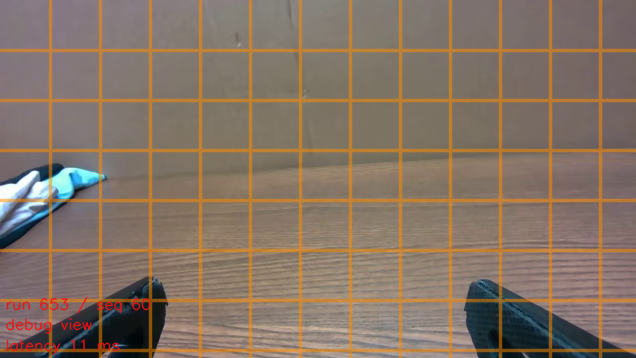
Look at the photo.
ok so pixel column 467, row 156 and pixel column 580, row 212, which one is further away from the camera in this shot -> pixel column 467, row 156
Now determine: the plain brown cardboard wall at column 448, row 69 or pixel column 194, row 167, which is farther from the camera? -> pixel column 194, row 167
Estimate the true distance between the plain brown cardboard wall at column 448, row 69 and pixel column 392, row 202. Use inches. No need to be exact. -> 10 in
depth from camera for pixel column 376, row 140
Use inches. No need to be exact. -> 25 in
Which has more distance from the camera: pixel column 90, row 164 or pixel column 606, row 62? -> pixel column 90, row 164
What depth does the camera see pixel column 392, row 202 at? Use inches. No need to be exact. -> 19 in
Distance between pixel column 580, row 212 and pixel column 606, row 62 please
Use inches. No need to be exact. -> 11 in
